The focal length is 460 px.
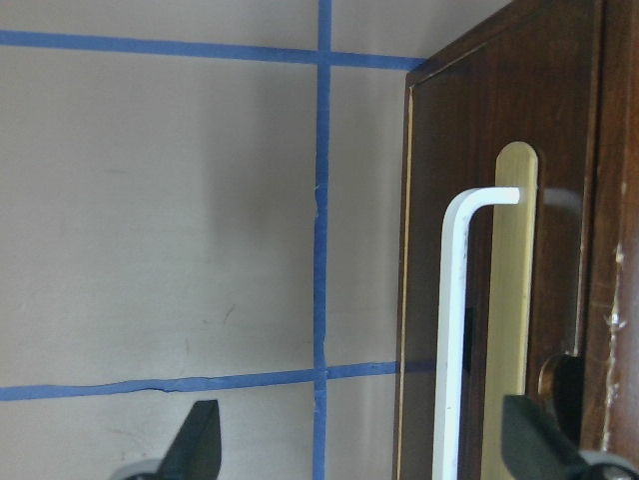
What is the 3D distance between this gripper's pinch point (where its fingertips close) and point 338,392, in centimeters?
22.0

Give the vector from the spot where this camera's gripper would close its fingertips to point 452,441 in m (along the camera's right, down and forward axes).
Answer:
(0.048, 0.035, 0.055)

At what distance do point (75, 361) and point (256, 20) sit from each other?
276 millimetres

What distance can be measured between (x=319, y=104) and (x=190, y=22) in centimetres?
10.6

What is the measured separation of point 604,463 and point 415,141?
0.26 meters

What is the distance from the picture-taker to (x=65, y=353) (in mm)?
328

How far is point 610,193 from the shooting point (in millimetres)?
160

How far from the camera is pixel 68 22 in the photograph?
0.31 metres

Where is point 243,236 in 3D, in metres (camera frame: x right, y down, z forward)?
(-0.059, -0.004, 0.345)

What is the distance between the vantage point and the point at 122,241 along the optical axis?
32.9 centimetres

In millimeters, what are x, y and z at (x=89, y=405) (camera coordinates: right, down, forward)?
(-169, 118, 335)

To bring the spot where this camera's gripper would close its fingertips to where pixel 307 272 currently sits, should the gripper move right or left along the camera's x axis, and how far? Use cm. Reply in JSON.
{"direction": "left", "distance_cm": 2.4}

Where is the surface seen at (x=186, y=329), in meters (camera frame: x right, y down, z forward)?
(-0.101, 0.065, 0.343)

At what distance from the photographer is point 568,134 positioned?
17.9 cm

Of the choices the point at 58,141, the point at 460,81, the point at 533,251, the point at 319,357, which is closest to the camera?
the point at 533,251

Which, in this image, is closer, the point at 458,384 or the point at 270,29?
the point at 458,384

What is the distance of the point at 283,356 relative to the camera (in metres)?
0.36

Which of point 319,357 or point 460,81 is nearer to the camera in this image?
point 460,81

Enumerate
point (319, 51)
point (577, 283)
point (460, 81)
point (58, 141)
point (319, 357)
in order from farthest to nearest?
point (319, 357)
point (319, 51)
point (58, 141)
point (460, 81)
point (577, 283)

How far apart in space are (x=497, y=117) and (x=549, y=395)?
132 mm

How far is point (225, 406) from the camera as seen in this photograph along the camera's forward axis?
0.35 meters

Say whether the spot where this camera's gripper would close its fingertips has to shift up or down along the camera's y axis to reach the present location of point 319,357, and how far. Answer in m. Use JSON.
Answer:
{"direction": "down", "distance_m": 0.034}

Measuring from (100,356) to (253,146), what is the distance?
18.8 centimetres

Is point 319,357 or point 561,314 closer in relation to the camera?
point 561,314

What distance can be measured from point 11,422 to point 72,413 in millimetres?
40

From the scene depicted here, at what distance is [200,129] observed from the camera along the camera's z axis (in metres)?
0.33

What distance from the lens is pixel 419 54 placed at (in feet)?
1.17
